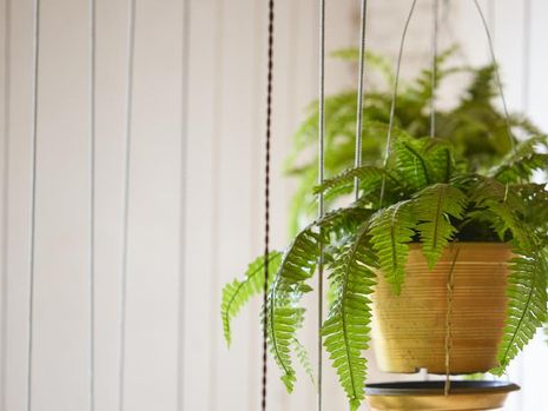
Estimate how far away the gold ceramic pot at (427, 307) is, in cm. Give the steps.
Edges: (372, 308), (507, 308)
Actual size ≈ 19.2 cm
Apparent size = 507 − 372 = 135 px
Focal length ≈ 1040 px
Distance from the camera = focal length × actual size / apparent size = 1040 × 19.2 / 135 = 147.9 cm
